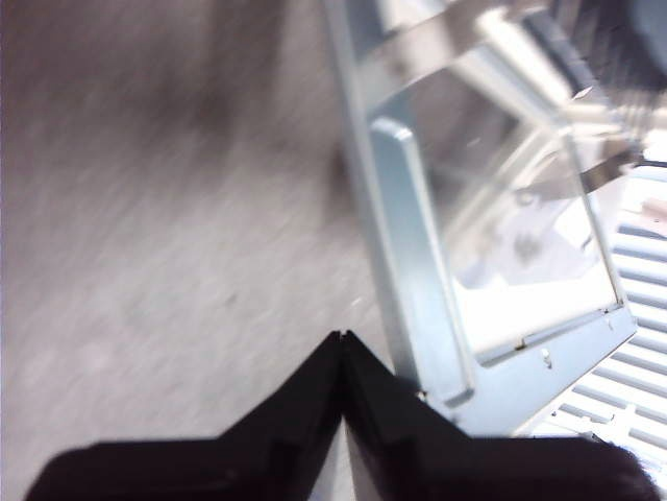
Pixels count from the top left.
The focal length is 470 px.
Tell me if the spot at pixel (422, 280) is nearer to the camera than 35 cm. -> Yep
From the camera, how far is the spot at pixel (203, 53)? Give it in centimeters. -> I'd say 16.3 cm.
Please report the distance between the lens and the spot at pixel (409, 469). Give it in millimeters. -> That's 55 mm.
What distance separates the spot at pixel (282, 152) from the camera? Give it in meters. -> Approximately 0.202 m.
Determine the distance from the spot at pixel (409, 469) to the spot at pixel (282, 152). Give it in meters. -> Roughly 0.164 m in a straight line.
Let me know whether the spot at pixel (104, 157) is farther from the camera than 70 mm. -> Yep
